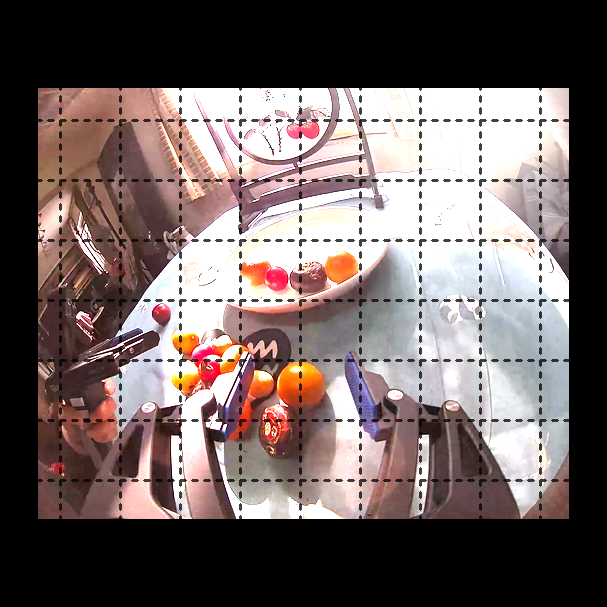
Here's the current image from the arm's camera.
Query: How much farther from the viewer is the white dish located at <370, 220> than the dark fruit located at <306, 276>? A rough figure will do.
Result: The gap is 7 centimeters.
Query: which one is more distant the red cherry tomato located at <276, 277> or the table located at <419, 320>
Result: My answer is the red cherry tomato.
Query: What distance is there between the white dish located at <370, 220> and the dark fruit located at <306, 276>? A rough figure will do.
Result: Around 16 centimeters.
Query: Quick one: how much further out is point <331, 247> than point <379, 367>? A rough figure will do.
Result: Point <331, 247> sits 15 centimeters further back.
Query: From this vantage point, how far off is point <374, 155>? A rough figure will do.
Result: About 77 centimeters from the camera.
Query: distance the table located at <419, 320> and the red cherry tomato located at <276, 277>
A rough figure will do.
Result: Just about 17 centimeters.
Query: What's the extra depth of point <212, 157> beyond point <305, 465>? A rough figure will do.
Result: My estimate is 83 centimeters.
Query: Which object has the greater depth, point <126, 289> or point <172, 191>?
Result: Point <126, 289> is more distant.
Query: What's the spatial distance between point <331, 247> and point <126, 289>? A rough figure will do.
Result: That's roughly 227 centimeters.
